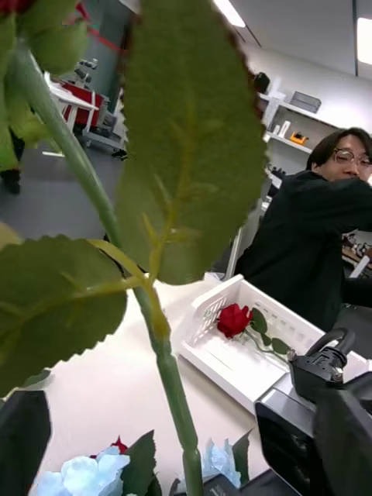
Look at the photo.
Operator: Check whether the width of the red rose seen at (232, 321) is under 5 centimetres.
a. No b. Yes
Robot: a.
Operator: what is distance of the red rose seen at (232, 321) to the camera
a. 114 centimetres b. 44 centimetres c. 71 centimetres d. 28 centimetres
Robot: c.
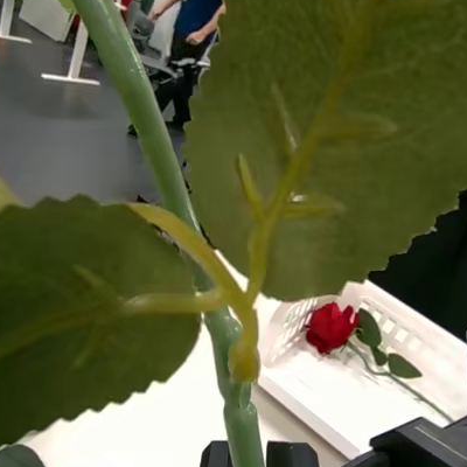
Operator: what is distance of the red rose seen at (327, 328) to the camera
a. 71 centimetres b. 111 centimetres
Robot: a.
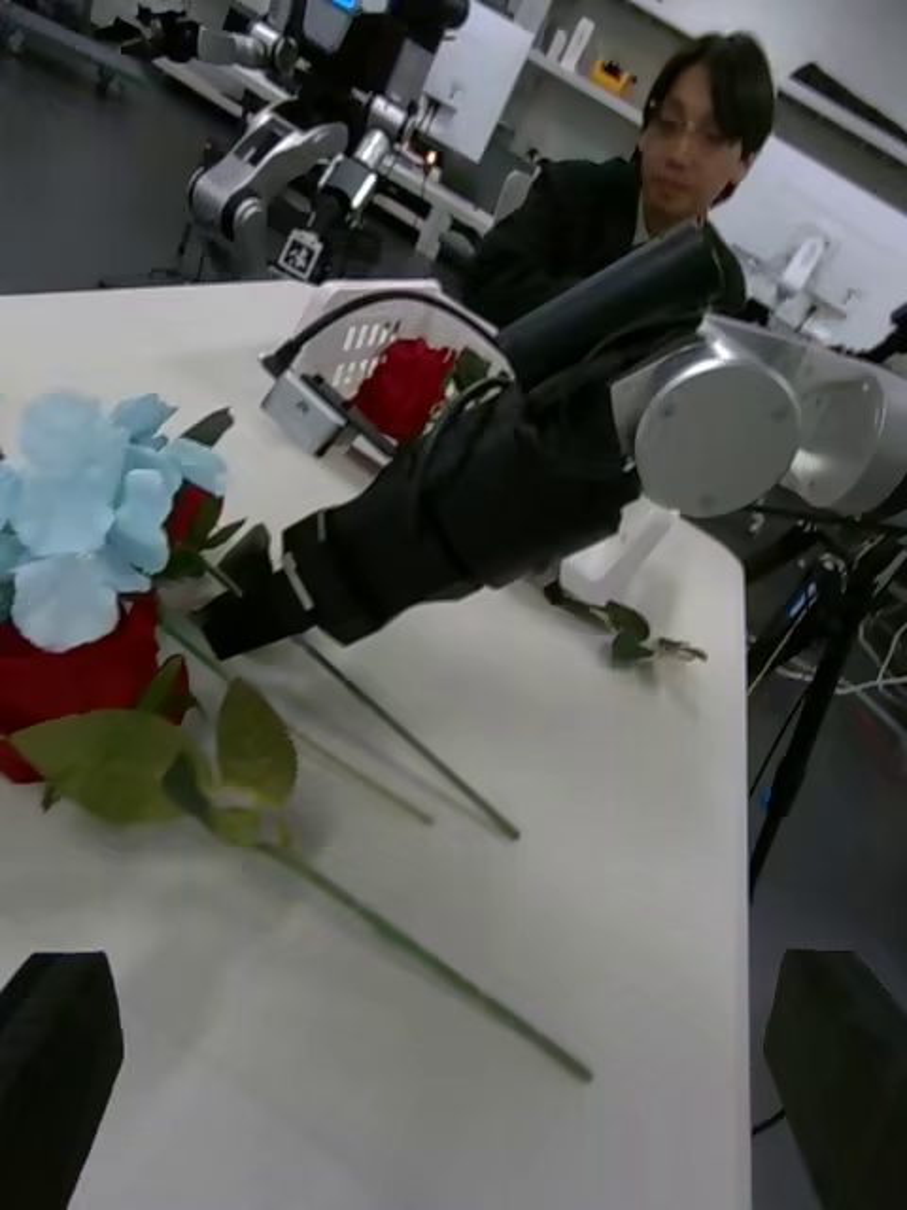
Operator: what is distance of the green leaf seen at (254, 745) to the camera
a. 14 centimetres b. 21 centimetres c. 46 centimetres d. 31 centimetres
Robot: d.
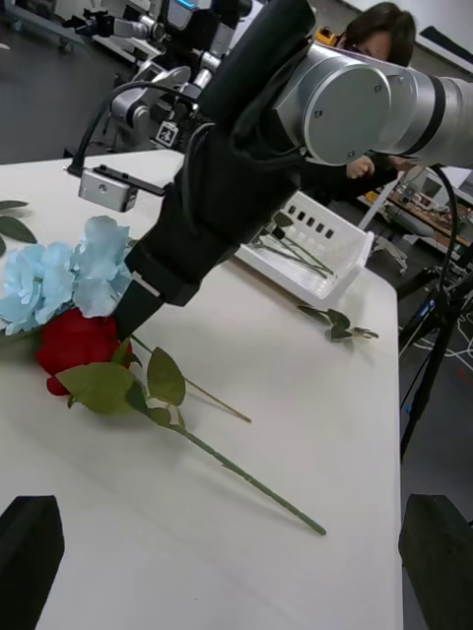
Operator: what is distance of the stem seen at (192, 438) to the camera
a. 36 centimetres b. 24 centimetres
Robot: a.
